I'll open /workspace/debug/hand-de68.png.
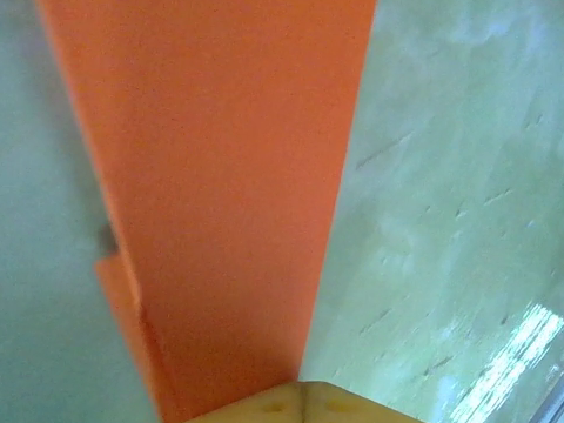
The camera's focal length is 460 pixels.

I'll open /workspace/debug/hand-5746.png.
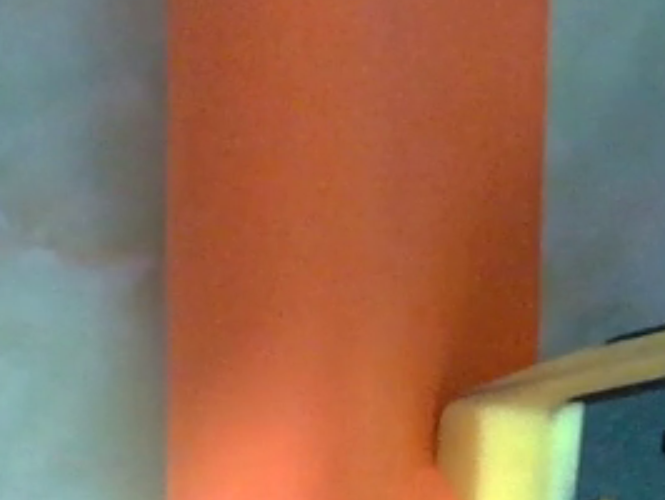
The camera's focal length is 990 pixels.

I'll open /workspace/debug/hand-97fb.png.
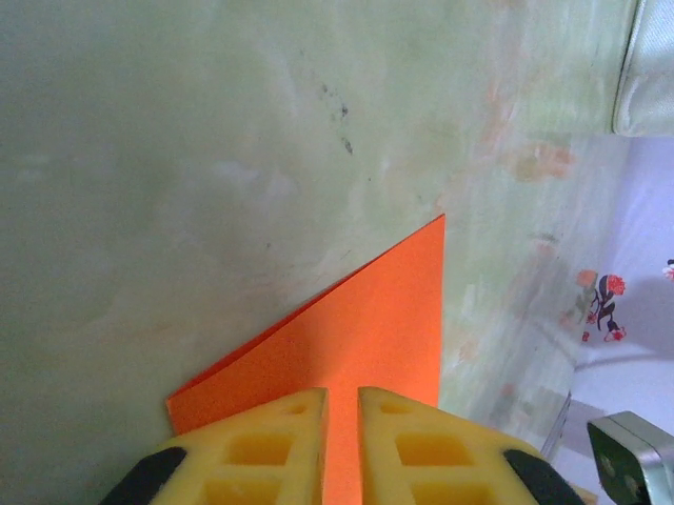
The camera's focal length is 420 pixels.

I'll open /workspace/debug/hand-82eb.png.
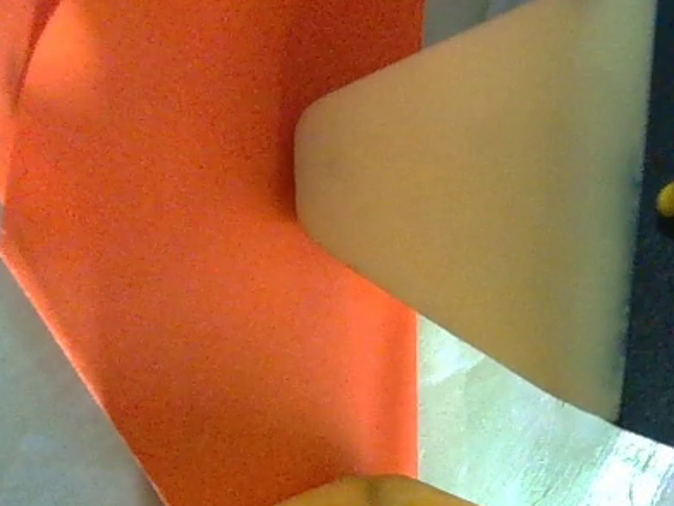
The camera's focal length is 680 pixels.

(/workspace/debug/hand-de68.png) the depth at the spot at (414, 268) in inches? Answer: 4.2
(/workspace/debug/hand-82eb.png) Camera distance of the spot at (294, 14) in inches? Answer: 2.8
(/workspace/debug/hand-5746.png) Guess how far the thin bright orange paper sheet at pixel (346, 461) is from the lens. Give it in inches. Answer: 6.6
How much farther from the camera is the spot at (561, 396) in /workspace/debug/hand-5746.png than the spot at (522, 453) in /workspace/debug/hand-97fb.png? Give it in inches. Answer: 3.9
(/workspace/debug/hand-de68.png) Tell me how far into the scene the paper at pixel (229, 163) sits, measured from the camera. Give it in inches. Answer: 2.7
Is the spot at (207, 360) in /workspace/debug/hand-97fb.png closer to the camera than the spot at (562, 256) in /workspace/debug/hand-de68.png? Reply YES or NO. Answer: YES
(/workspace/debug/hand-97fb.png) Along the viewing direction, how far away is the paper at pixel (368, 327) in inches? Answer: 4.4
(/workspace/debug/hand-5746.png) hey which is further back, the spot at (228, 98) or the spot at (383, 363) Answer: spot at (383, 363)
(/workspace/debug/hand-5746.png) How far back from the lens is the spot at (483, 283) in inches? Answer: 7.6
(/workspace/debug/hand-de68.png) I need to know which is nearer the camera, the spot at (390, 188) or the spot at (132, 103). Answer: spot at (132, 103)
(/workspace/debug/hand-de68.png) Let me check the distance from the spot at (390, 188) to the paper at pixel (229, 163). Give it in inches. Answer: 1.5
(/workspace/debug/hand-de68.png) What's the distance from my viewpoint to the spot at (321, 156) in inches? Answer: 3.1
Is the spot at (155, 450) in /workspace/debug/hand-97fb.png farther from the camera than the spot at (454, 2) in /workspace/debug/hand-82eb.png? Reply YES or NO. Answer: NO
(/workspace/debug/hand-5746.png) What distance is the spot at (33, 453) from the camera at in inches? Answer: 6.0
